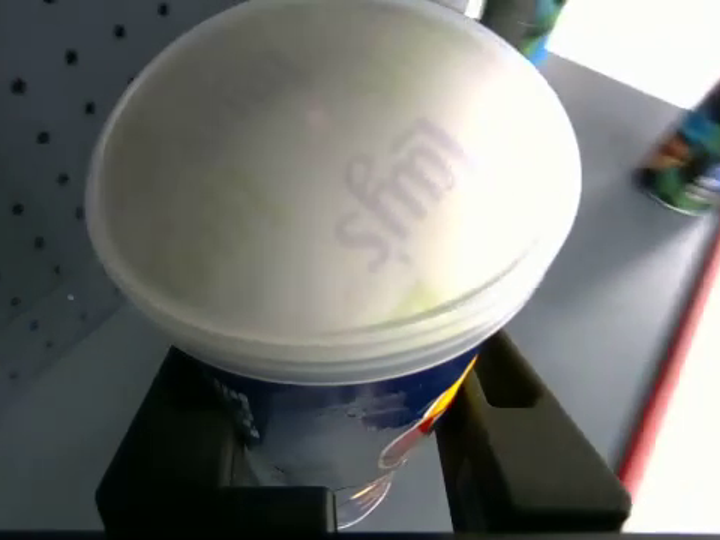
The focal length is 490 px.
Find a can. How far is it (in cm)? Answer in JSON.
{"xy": [332, 195], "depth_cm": 6.4}
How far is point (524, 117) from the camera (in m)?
0.069
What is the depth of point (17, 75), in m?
0.202
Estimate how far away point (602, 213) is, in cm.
39.5
